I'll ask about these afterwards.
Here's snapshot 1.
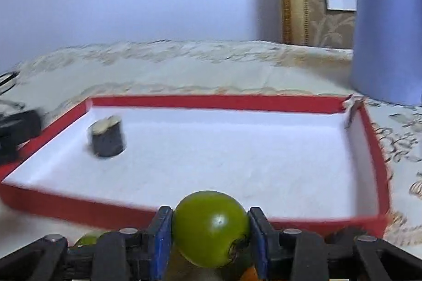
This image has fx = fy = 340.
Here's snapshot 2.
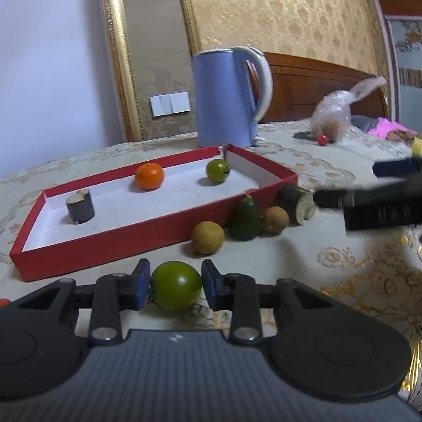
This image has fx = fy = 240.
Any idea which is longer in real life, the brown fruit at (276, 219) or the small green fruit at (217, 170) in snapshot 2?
the small green fruit
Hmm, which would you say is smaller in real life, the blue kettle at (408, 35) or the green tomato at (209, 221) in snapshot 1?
the green tomato
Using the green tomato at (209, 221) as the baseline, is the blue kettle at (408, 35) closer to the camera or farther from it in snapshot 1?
farther
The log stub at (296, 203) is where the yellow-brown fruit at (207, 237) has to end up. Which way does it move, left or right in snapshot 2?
right
